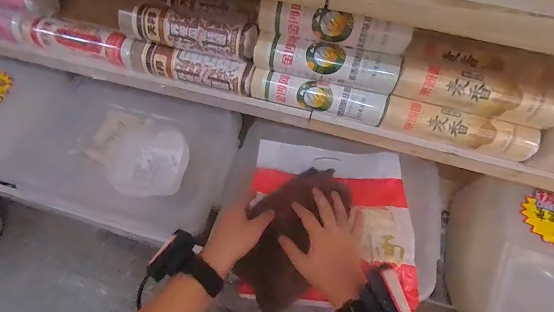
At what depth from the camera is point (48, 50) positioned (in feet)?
1.98

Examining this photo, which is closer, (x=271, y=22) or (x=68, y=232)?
(x=271, y=22)

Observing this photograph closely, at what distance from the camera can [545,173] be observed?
0.49m

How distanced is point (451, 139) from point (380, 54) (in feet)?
0.62

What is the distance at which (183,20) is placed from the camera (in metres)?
0.50

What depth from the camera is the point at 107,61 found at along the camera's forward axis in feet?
1.91

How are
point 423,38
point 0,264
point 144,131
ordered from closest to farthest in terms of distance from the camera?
point 423,38, point 144,131, point 0,264

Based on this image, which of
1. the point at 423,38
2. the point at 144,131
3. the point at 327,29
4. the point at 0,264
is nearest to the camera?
the point at 327,29

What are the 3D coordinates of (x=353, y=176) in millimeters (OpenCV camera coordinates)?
(155, 42, 596)

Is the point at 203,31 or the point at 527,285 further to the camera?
the point at 527,285

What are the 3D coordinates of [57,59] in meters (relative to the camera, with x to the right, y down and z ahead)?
(-0.453, -0.198, 0.610)

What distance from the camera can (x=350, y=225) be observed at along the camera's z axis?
0.48 meters

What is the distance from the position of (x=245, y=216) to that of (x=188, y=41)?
1.050 ft

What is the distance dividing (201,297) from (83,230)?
4.466 feet

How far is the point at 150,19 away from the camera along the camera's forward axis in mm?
519

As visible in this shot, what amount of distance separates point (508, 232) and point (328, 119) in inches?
16.32

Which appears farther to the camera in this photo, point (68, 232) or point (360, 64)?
point (68, 232)

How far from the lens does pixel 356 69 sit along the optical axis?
47.5cm

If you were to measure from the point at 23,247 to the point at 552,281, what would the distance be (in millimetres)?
1842

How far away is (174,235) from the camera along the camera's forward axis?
1.392ft

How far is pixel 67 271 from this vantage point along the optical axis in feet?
4.59

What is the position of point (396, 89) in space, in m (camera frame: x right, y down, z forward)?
(0.199, -0.110, 0.491)

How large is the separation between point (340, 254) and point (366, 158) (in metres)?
0.24
